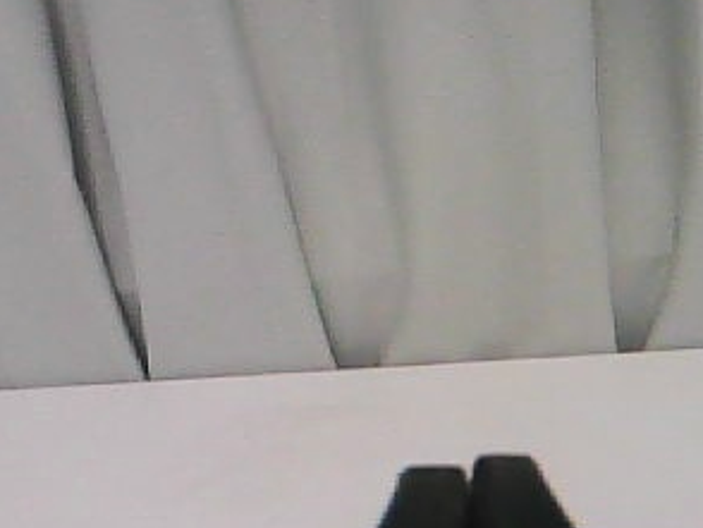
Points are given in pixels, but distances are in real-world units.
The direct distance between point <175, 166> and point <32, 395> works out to 19 centimetres.
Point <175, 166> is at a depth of 68 centimetres.
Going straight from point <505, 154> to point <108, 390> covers 30 centimetres.
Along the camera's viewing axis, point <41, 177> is 70 centimetres out.
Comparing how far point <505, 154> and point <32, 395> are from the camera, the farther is point <32, 395>.
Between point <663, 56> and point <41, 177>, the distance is 36 centimetres.
